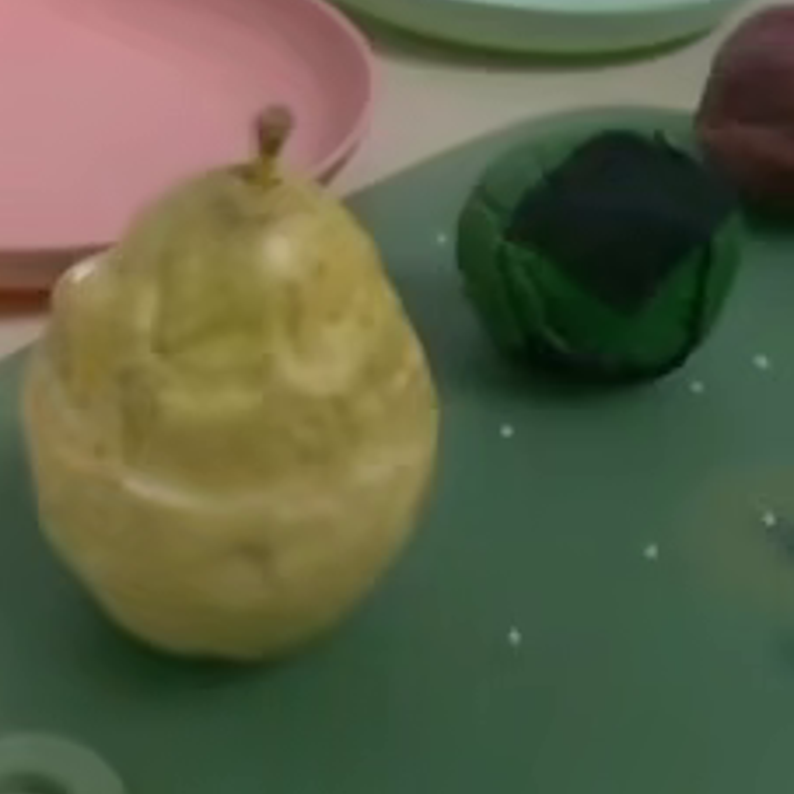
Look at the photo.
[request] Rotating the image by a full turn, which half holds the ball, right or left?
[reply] Right.
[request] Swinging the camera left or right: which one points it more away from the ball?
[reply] Left.
